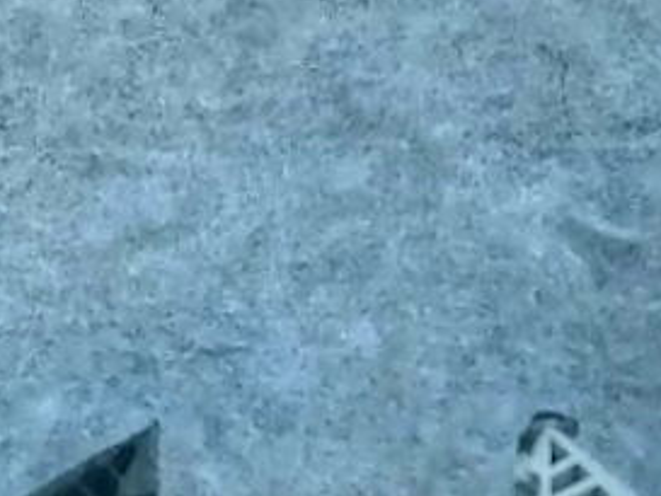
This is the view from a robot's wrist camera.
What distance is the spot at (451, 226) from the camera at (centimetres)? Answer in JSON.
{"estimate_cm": 19.6}

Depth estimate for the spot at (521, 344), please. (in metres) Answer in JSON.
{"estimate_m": 0.190}

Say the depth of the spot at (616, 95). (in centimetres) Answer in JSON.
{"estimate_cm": 20.2}

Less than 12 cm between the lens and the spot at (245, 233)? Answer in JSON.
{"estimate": false}

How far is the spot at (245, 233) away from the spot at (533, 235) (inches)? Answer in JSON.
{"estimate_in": 2.0}

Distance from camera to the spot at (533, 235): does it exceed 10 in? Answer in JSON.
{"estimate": false}

